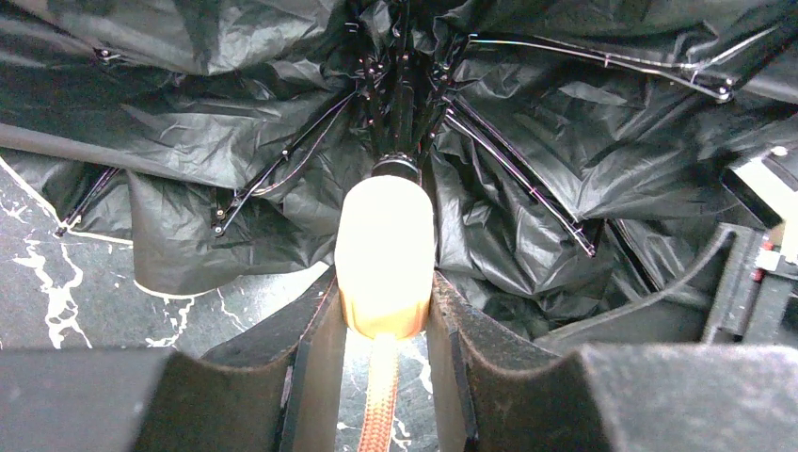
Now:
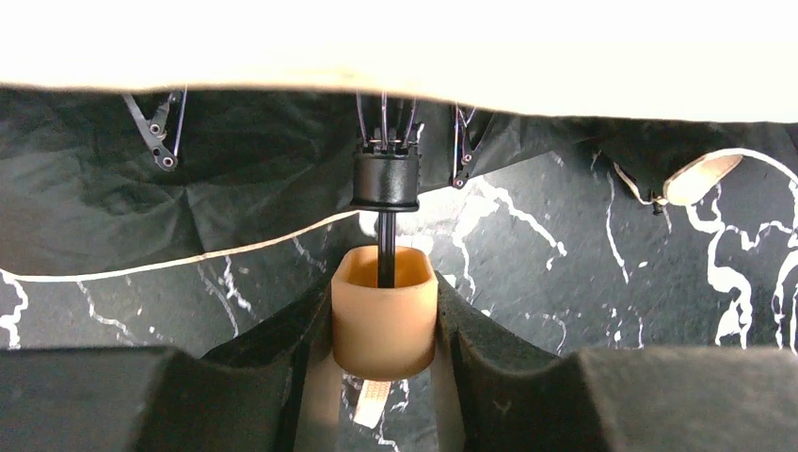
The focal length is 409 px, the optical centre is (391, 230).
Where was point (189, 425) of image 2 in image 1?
on the gripper
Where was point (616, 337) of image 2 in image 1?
hidden
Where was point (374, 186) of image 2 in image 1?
moved
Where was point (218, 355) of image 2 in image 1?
on the gripper
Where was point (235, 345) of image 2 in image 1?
on the gripper
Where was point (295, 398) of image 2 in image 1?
on the gripper
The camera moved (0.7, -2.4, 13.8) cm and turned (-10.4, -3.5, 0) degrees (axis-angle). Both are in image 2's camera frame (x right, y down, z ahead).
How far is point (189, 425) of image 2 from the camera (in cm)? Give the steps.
In image 1: it moves with the camera, so can't triangulate
Depth by eye ≈ 4.2 cm
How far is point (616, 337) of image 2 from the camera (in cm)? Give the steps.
In image 1: hidden, so can't triangulate
Depth by eye ≈ 19.2 cm
